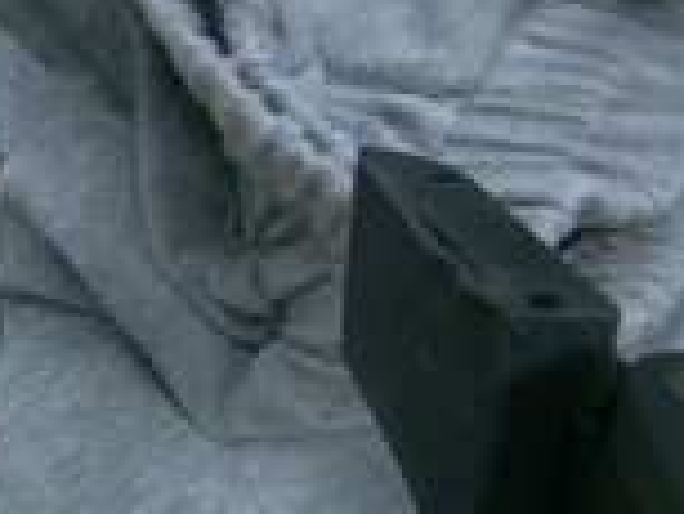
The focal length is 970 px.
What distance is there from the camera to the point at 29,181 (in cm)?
13.7

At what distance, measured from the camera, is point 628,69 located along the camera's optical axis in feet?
0.587

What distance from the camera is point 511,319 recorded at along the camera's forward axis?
0.072 metres

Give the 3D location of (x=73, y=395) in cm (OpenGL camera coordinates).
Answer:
(-3.7, -1.9, -13.2)

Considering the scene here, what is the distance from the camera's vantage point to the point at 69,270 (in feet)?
0.461

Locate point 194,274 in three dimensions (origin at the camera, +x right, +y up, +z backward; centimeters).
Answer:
(-2.1, -0.3, -13.8)

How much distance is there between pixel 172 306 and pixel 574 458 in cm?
7.4

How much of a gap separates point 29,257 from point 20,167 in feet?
0.044

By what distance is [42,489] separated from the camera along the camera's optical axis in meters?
0.138

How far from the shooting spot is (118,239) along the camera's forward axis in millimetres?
139

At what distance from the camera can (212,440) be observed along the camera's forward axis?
13.7 cm

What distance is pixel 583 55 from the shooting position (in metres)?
0.169

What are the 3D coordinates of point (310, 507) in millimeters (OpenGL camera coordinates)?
(-5, -34, -138)

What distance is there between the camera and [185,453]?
135 millimetres

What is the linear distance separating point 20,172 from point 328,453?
60 mm
